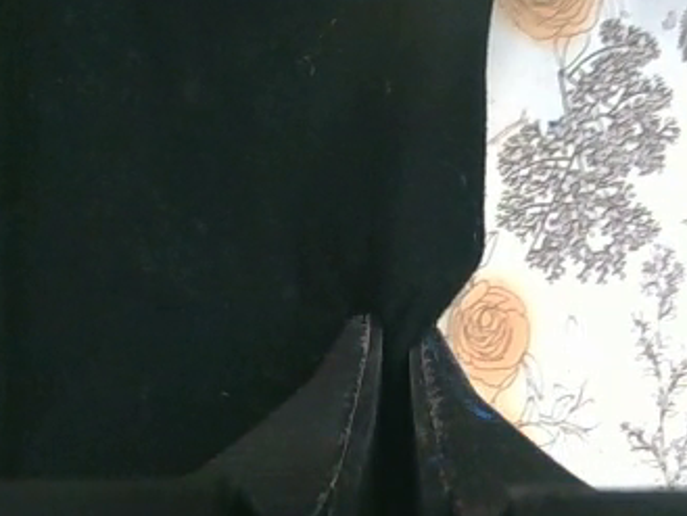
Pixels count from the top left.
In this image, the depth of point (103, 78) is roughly 17.5 centimetres.
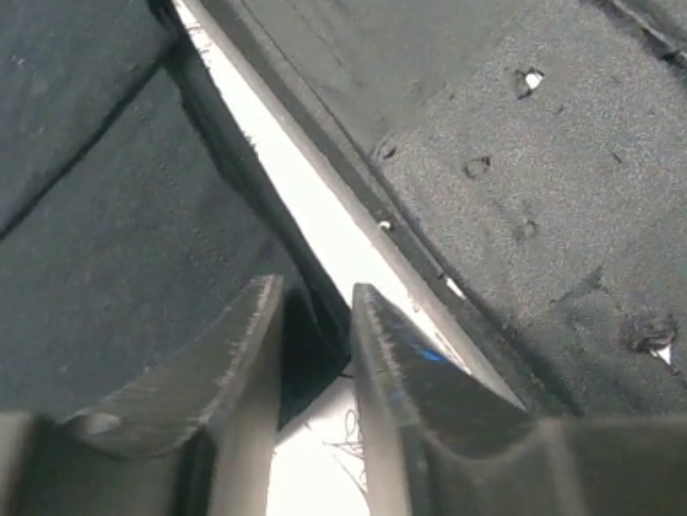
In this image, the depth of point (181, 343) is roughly 17.8 centimetres.
